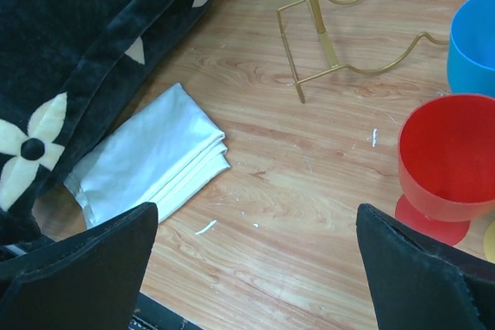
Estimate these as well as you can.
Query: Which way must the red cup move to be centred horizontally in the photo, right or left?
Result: left
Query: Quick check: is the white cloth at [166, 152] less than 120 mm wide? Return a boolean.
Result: False
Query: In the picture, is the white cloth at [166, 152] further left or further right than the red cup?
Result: left
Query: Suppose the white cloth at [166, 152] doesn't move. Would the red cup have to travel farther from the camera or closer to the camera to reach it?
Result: farther
